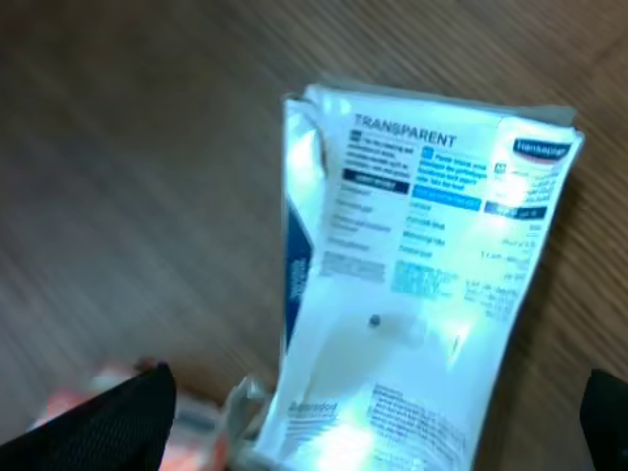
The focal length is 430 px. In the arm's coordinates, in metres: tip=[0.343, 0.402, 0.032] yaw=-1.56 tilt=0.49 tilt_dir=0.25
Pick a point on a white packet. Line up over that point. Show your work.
White packet: pixel (415, 301)
Going straight down, the gripper lands at: (385, 368)
Gap right in the image ≈ 0.008 m
Gap up in the image ≈ 0.018 m
Image right, in the arm's axes = (cos(yaw), sin(yaw)) = (cos(-1.56), sin(-1.56)) = (0.011, -1.000)
Image up, in the arm's axes = (-sin(yaw), cos(yaw)) = (1.000, 0.011)
Move = gap right × image right + gap up × image up = 0.008 × (0.011, -1.000) + 0.018 × (1.000, 0.011) = (0.018, -0.008) m
Target = tip + move = (0.343, 0.402) + (0.018, -0.008) = (0.361, 0.394) m
Distance to move = √(0.018² + (-0.008)²) = 0.01970 m
Lined up already (within 0.02 m)? 0.01970 < 0.02, so yes
